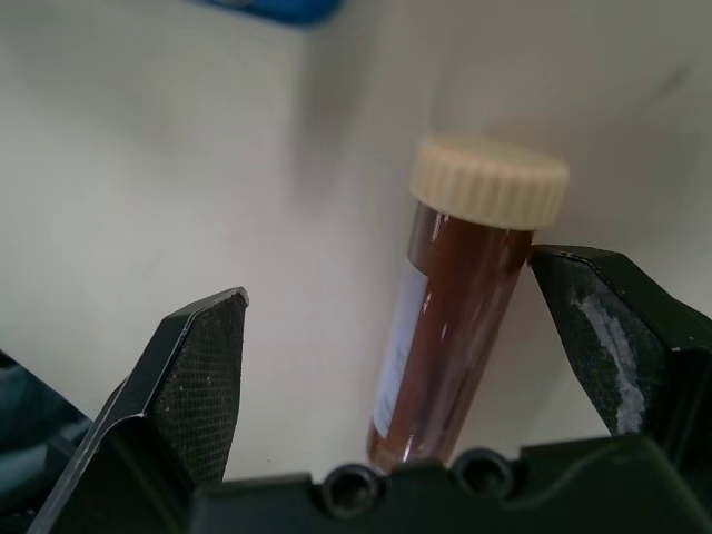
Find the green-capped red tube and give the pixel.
No green-capped red tube in view, so I can't say.

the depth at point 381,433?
About 5 inches.

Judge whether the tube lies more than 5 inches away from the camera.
No.

